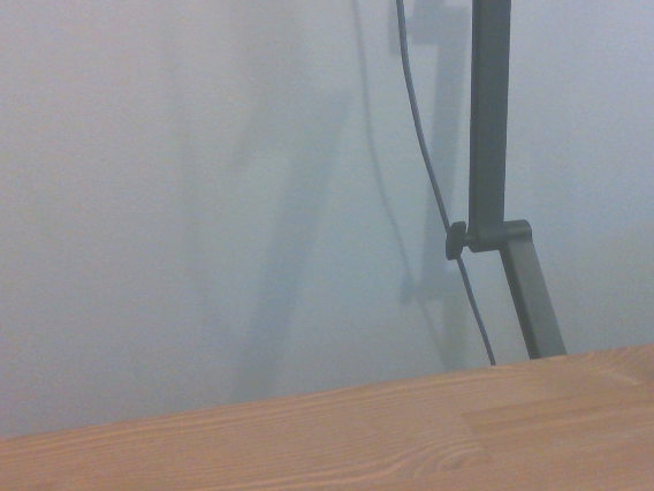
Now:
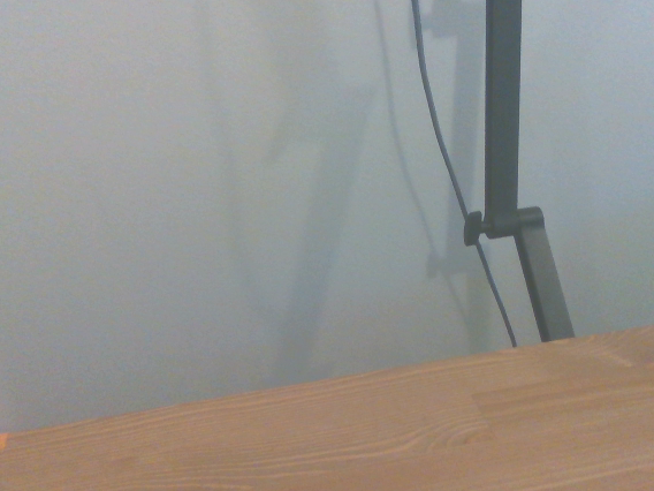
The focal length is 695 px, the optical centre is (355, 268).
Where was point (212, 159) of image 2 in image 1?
[170, 163]
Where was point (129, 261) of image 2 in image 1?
[72, 275]
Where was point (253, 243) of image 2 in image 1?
[213, 260]
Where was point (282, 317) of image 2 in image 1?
[243, 344]
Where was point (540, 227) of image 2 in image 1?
[528, 241]
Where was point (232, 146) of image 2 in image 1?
[192, 150]
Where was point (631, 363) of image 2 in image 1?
[638, 382]
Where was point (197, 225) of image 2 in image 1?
[150, 237]
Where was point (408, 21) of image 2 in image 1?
[386, 23]
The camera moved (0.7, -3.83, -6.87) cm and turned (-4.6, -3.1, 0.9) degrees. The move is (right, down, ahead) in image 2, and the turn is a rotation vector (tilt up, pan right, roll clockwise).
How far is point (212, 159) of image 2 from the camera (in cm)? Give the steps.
In image 1: (170, 163)
Lens distortion: small
With the camera's turn undone = (170, 163) rotated by (4.6, 3.1, -0.9) degrees = (205, 110)
Disparity in y = 110 - 159 = -49 px
Pixels from centre = 110 - 268 = -158 px
Depth = (focal length · move down - pixels from centre · move ahead) / disparity = (695 · (-3.83) - (-158) · (-6.87)) / (-49) = (-2661.85 - 1085.46) / (-49) = -3747.31 / (-49) = 76.5 cm
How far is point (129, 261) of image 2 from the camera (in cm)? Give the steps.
In image 1: (72, 275)
Lens distortion: small
With the camera's turn undone = (72, 275) rotated by (4.6, 3.1, -0.9) degrees = (114, 224)
Disparity in y = 224 - 261 = -37 px
Pixels from centre = 224 - 268 = -44 px
Depth = (focal length · move down - pixels from centre · move ahead) / disparity = (695 · (-3.83) - (-44) · (-6.87)) / (-37) = (-2661.85 - 302.28) / (-37) = -2964.13 / (-37) = 80.1 cm
